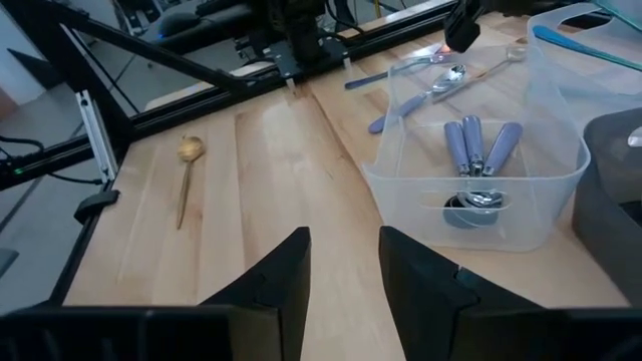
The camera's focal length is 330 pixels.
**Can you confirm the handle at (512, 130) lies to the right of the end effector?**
yes

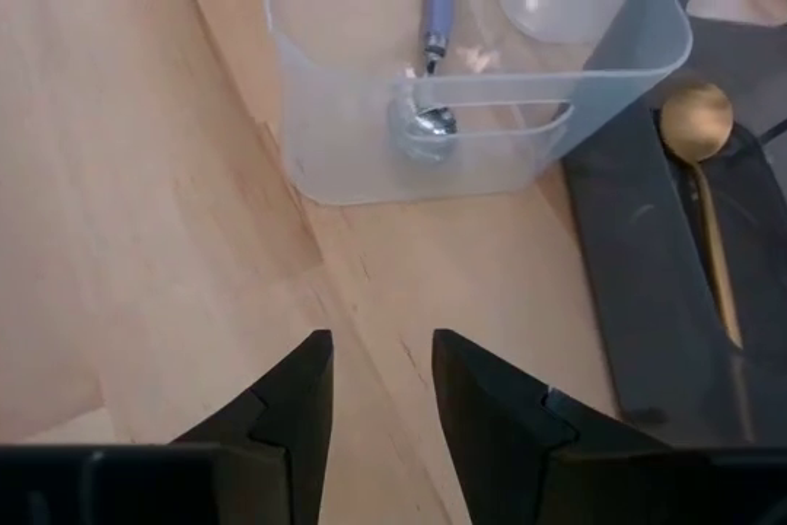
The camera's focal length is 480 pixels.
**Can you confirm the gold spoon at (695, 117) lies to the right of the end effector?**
yes

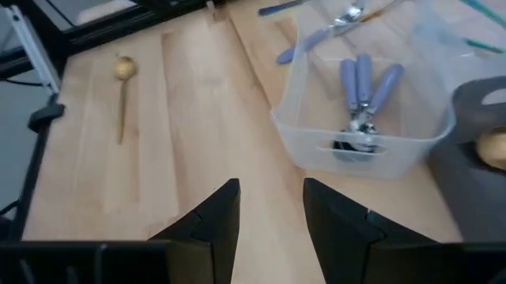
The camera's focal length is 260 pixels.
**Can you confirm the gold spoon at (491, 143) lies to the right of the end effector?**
yes

